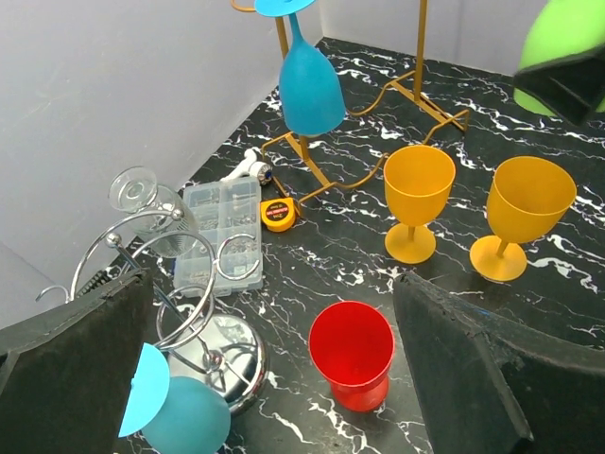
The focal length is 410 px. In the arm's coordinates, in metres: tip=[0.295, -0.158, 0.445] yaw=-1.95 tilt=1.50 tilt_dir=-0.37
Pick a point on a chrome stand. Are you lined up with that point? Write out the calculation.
Chrome stand: at (222, 359)
Spot straight below the gripper: (338, 449)
Gap right in the image ≈ -0.147 m
Gap up in the image ≈ 0.112 m
Image right, in the arm's axes = (cos(yaw), sin(yaw)) = (cos(-1.95), sin(-1.95)) = (-0.370, -0.929)
Image up, in the arm's axes = (-sin(yaw), cos(yaw)) = (0.929, -0.370)
Move = gap right × image right + gap up × image up = -0.147 × (-0.370, -0.929) + 0.112 × (0.929, -0.370) = (0.158, 0.095) m
Target = tip + move = (0.295, -0.158) + (0.158, 0.095) = (0.453, -0.063) m
Distance to move = √(0.158² + 0.095²) = 0.184 m
Lined up (within 0.02 m)? 0.184 ≥ 0.02, so no
